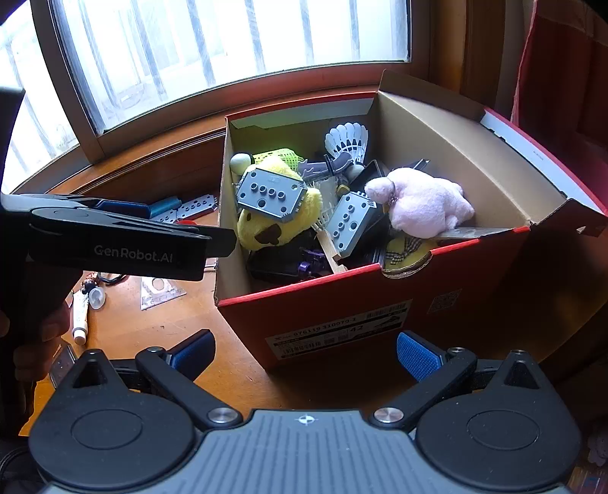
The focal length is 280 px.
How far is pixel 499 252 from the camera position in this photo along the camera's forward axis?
0.602 feet

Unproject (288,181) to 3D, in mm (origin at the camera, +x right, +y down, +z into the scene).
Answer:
(-17, -77, 254)

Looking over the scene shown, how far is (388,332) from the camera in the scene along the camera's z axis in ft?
0.79

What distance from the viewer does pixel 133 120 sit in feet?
1.32

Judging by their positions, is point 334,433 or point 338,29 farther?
point 338,29

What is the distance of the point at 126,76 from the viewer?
428mm

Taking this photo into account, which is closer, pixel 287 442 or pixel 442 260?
pixel 287 442

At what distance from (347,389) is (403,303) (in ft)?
0.30

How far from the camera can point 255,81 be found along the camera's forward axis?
0.43 meters

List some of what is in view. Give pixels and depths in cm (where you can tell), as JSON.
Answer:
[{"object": "yellow plush", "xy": [273, 224], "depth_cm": 26.1}, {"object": "pink plush", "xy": [421, 201], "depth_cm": 22.0}, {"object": "clear set square", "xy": [159, 291]}, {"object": "red shoebox", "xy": [342, 308], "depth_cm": 18.8}]

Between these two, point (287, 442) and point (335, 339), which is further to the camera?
point (335, 339)

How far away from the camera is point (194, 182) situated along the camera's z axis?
43.5 centimetres

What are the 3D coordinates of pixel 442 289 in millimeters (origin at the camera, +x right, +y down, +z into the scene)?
(106, 19, 204)

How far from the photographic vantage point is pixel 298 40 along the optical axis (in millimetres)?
489

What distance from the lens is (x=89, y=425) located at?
0.04 meters

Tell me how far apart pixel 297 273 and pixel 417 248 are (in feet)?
0.39

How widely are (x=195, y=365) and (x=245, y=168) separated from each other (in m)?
0.25

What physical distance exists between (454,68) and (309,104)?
318 millimetres
